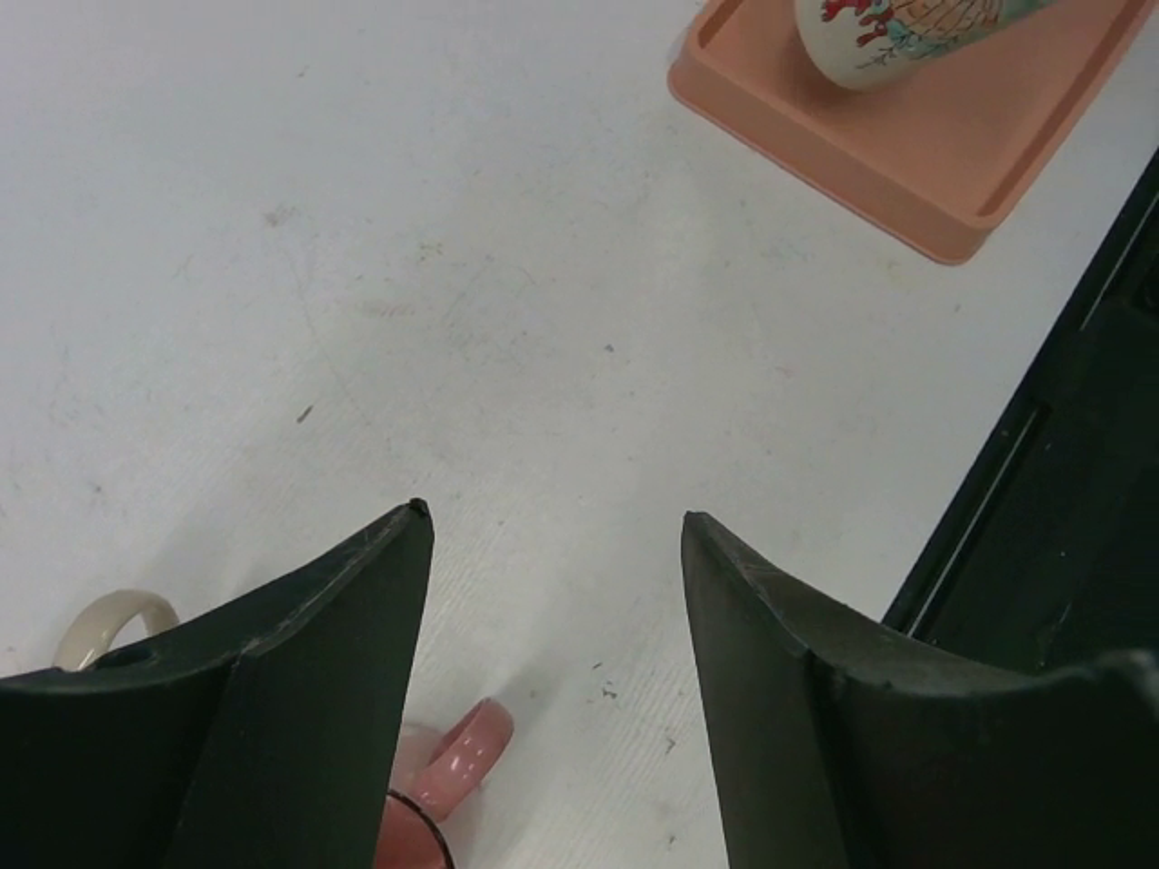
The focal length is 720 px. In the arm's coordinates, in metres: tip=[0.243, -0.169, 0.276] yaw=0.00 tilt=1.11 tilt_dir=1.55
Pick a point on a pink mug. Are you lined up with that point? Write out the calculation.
Pink mug: pixel (428, 788)
Spot straight below the gripper: (551, 573)
Offset right in the picture ≈ -0.047 m
Offset up in the picture ≈ -0.089 m
Picture right, in the arm's axes = (cos(yaw), sin(yaw)) = (cos(0.00), sin(0.00)) = (1.000, 0.000)
Picture up, in the arm's axes = (-sin(yaw), cos(yaw)) = (0.000, 1.000)
Move = offset right × picture right + offset up × picture up = -0.047 × (1.000, 0.000) + (-0.089) × (0.000, 1.000) = (-0.047, -0.089) m
Goal = tip + move = (0.243, -0.169) + (-0.047, -0.089) = (0.196, -0.258) m
Distance to move = √((-0.047)² + (-0.089)²) = 0.101 m
Lined up (within 0.02 m)? 0.101 ≥ 0.02, so no
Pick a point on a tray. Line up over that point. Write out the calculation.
Tray: pixel (931, 154)
Spot straight below the gripper: (551, 573)
Offset right in the picture ≈ 0.239 m
Offset up in the picture ≈ 0.264 m
Picture right, in the arm's axes = (cos(yaw), sin(yaw)) = (cos(0.00), sin(0.00)) = (1.000, 0.000)
Picture up, in the arm's axes = (-sin(yaw), cos(yaw)) = (0.000, 1.000)
Move = offset right × picture right + offset up × picture up = 0.239 × (1.000, 0.000) + 0.264 × (0.000, 1.000) = (0.239, 0.264) m
Goal = tip + move = (0.243, -0.169) + (0.239, 0.264) = (0.482, 0.095) m
Distance to move = √(0.239² + 0.264²) = 0.356 m
Lined up before the move (within 0.02 m)? 0.356 ≥ 0.02, so no
